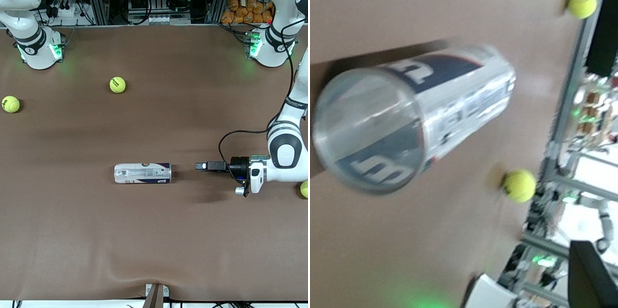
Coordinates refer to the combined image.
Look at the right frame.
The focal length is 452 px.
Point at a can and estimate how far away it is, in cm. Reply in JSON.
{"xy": [409, 113], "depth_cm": 25.8}
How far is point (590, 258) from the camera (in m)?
0.14
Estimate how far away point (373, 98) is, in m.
0.26
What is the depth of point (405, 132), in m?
0.26
